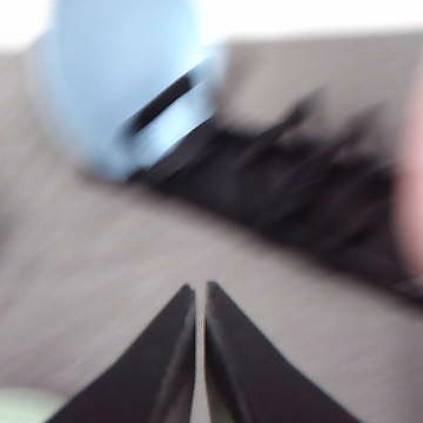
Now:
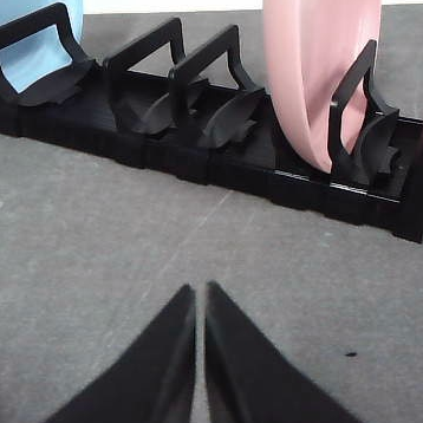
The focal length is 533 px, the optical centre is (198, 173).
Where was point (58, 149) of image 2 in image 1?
[189, 220]
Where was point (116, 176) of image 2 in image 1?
[241, 257]
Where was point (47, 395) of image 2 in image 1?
out of view
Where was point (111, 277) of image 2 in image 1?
hidden
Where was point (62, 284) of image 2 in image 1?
hidden
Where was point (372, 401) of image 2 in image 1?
out of view
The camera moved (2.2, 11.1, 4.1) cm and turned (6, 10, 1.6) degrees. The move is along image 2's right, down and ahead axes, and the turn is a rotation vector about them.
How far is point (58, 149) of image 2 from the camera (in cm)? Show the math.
In image 1: (189, 220)
Lens distortion: small
With the camera's turn undone = (189, 220) rotated by (-6, -10, -1.6) degrees = (96, 280)
Parallax in y = 280 − 149 = 131 px
Pixels from centre = 280 − 173 = 107 px
Depth = (focal length × move down − pixels from centre × move ahead) ÷ parallax = (533 × 11.1 − 107 × 4.1) ÷ 131 = (5916.3 − 438.7) ÷ 131 = 5477.6 ÷ 131 = 41.8 cm
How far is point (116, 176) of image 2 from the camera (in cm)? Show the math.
In image 1: (241, 257)
Lens distortion: small
With the camera's turn undone = (241, 257) rotated by (-6, -10, -1.6) degrees = (151, 316)
Parallax in y = 316 − 176 = 140 px
Pixels from centre = 316 − 173 = 143 px
Depth = (focal length × move down − pixels from centre × move ahead) ÷ parallax = (533 × 11.1 − 143 × 4.1) ÷ 140 = (5916.3 − 586.3) ÷ 140 = 5330 ÷ 140 = 38.1 cm
